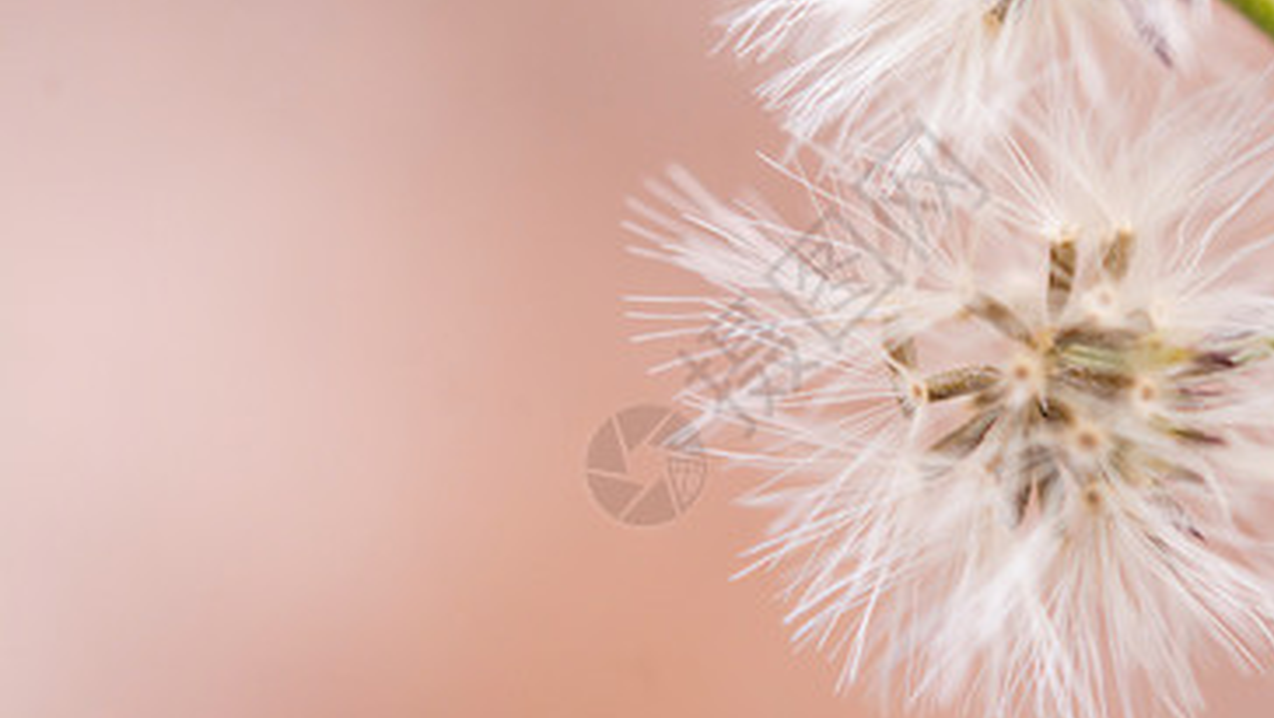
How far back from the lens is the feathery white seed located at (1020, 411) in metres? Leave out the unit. 0.049
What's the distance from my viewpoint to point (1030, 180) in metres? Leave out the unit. 0.050
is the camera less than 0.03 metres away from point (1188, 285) No.
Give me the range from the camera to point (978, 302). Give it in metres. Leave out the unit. 0.050
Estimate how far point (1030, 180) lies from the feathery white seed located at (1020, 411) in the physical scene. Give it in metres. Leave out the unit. 0.005
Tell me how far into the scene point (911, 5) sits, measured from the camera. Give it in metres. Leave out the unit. 0.051
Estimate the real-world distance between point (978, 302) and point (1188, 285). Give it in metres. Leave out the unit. 0.004
